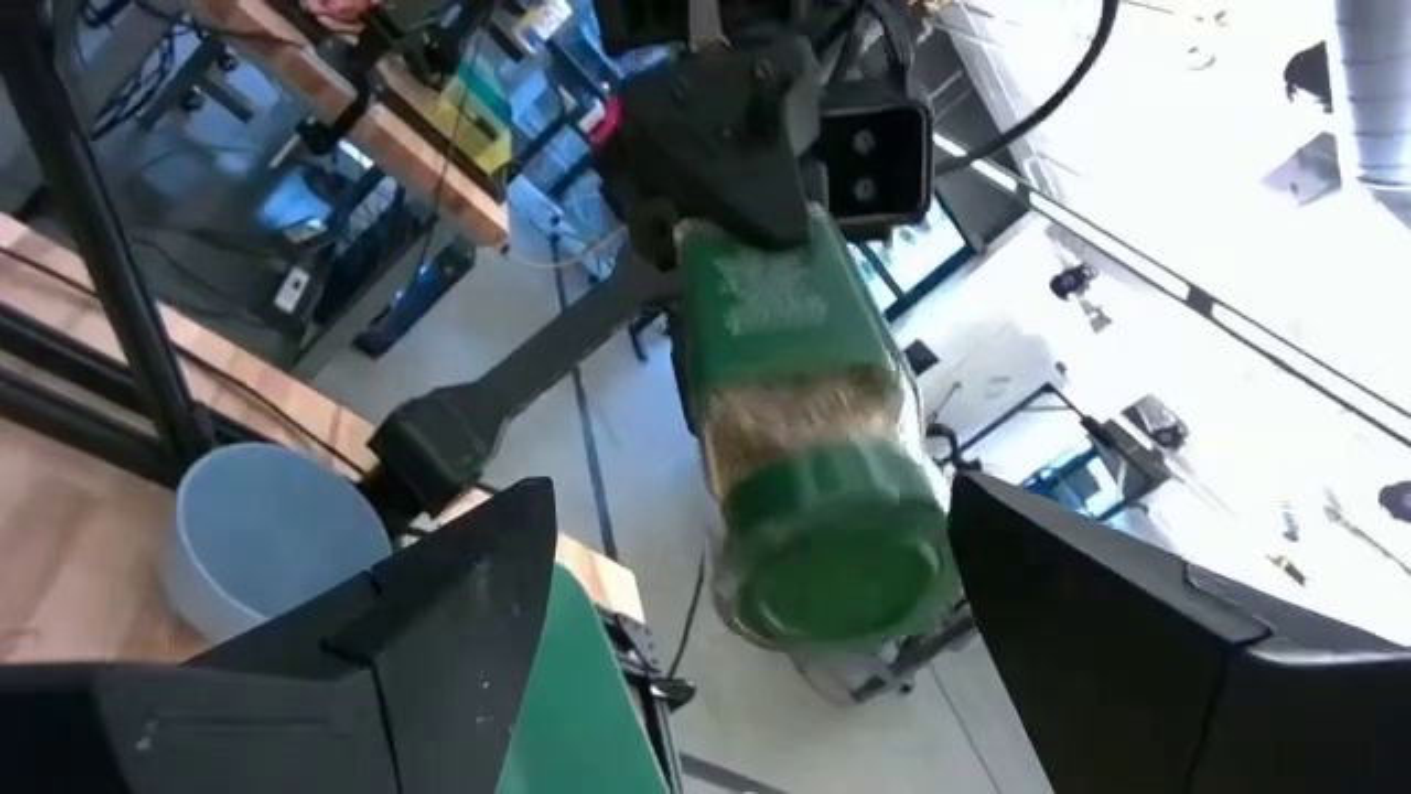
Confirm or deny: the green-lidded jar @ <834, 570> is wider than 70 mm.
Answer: No
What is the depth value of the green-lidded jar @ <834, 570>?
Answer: I'd say 12.1 cm.
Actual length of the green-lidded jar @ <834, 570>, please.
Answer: Maybe 8.4 cm.
